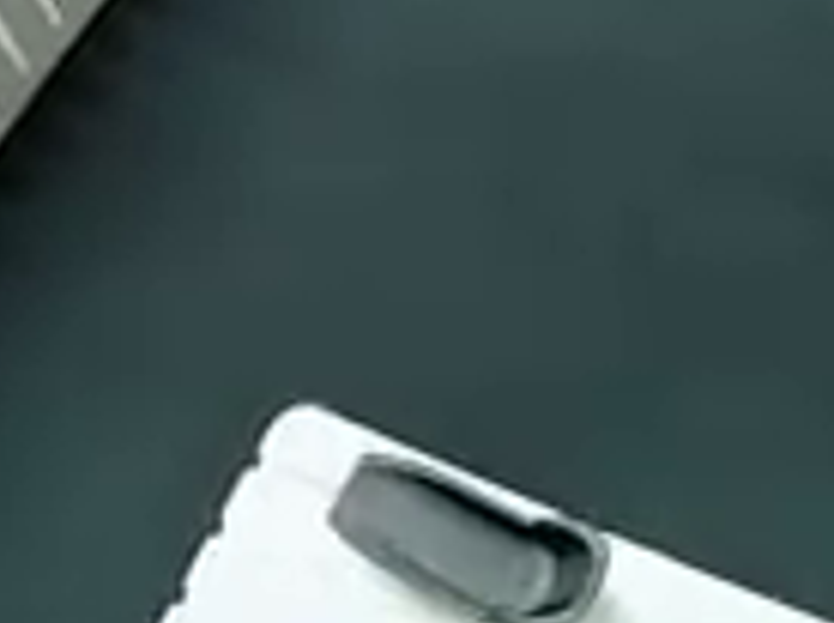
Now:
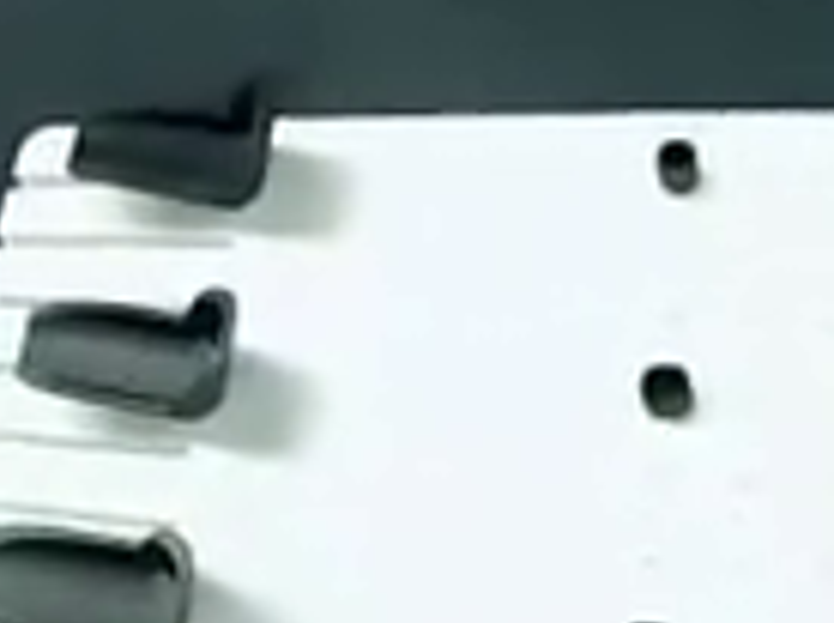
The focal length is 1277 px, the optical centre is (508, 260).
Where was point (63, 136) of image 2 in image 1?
[328, 443]
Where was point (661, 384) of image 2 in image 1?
out of view
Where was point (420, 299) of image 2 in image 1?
out of view
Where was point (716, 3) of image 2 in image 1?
out of view
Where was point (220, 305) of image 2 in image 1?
out of view
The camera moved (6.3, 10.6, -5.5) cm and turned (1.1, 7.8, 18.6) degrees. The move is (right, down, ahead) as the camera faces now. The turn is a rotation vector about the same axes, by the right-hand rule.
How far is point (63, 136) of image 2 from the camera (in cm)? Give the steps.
Same point in image 1: (328, 443)
Lens distortion: too large to triangulate
Estimated depth ≈ 36.9 cm
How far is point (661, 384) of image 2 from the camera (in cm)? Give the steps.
Same point in image 1: out of view, so can't triangulate
Estimated depth ≈ 29.3 cm
